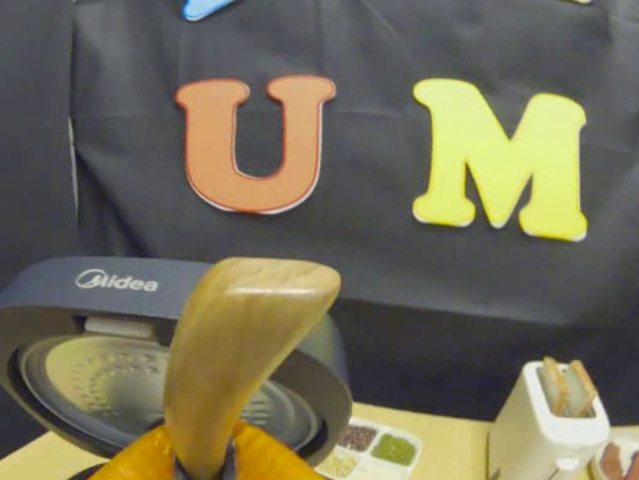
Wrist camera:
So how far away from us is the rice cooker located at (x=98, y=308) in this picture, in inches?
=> 5.1 in.
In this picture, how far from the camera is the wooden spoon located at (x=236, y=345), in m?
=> 0.085 m, roughly.
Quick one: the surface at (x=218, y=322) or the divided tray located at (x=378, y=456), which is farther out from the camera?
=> That's the divided tray located at (x=378, y=456).
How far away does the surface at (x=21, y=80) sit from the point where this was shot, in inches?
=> 23.4 in.
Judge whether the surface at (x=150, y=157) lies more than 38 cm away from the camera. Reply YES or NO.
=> YES.
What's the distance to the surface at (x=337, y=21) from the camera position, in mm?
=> Its depth is about 678 mm.
